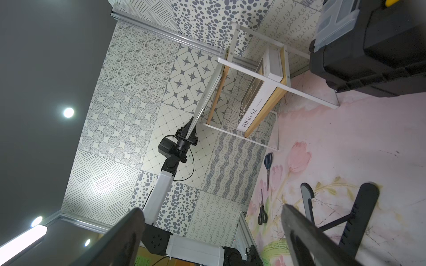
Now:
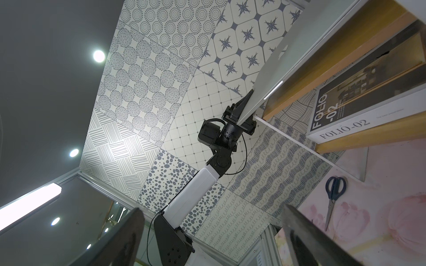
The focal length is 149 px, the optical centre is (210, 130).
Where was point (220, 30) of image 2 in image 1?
[173, 76]
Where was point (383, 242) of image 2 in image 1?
[287, 177]
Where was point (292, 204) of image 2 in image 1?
[252, 187]
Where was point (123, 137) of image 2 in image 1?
[106, 168]
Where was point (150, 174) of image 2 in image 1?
[133, 196]
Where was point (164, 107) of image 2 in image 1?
[140, 135]
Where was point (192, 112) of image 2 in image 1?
[162, 134]
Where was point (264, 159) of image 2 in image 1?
[223, 157]
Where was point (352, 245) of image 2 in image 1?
[278, 189]
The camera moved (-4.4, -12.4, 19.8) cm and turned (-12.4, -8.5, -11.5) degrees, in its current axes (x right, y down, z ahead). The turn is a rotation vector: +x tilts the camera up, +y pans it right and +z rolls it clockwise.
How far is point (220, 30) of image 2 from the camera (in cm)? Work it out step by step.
Match in image 1: (173, 76)
Lens distortion: small, but non-square pixels can throw off triangulation
Depth: about 52.6 cm
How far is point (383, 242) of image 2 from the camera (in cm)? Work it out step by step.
Match in image 1: (287, 177)
Lens distortion: small, but non-square pixels can throw off triangulation
Depth: about 32.4 cm
